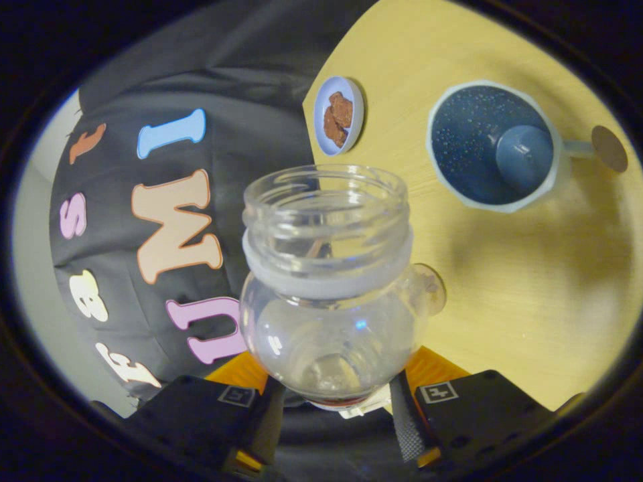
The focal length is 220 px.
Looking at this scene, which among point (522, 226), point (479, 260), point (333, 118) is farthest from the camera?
point (333, 118)

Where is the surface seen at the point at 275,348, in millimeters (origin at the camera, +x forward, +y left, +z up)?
(76, 19, -48)

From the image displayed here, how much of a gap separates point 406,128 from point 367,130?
10.5 centimetres

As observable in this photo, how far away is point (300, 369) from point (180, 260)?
682 mm

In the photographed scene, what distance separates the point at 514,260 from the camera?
16.4 centimetres

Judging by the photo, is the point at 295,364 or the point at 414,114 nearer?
the point at 295,364

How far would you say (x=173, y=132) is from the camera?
56.6 cm

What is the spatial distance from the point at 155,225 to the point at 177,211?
0.098m

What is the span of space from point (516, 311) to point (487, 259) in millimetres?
82

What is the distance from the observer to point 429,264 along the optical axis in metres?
0.287

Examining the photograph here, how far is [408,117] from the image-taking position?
0.813 feet

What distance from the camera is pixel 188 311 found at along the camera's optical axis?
1.975 feet

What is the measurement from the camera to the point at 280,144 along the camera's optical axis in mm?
659

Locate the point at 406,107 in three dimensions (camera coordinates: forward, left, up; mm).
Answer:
(242, -117, 224)

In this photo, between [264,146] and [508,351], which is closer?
[508,351]

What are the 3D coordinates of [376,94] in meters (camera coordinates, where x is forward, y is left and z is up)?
(0.287, -0.085, 0.290)

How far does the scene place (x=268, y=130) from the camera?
2.109 ft

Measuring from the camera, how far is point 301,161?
2.229 ft

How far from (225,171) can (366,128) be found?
0.478m

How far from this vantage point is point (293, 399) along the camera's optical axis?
25.47 inches

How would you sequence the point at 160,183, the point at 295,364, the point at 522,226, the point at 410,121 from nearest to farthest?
the point at 295,364 → the point at 522,226 → the point at 410,121 → the point at 160,183

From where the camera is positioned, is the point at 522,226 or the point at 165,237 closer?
the point at 522,226

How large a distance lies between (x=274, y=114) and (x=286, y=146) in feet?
0.536
